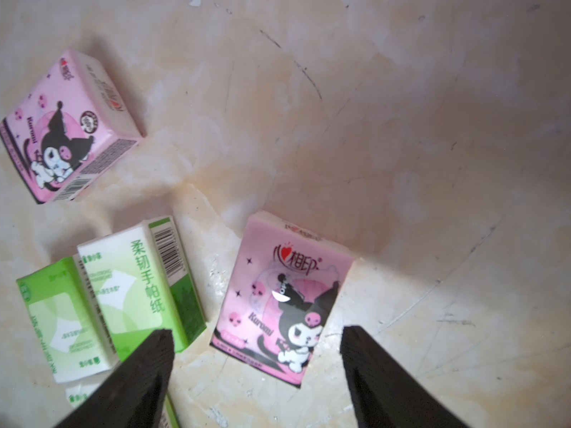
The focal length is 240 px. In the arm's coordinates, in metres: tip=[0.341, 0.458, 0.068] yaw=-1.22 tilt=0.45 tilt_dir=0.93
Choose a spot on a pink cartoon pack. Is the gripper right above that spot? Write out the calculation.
Pink cartoon pack: pixel (70, 130)
Spot straight below the gripper: (269, 311)
Gap right in the image ≈ -0.114 m
Gap up in the image ≈ 0.089 m
Image right, in the arm's axes = (cos(yaw), sin(yaw)) = (cos(-1.22), sin(-1.22)) = (0.344, -0.939)
Image up, in the arm's axes = (-sin(yaw), cos(yaw)) = (0.939, 0.344)
Move = gap right × image right + gap up × image up = -0.114 × (0.344, -0.939) + 0.089 × (0.939, 0.344) = (0.044, 0.138) m
Target = tip + move = (0.341, 0.458) + (0.044, 0.138) = (0.385, 0.596) m
Length of the move = √(0.044² + 0.138²) = 0.145 m
Lined up (within 0.02 m)? 0.145 ≥ 0.02, so no
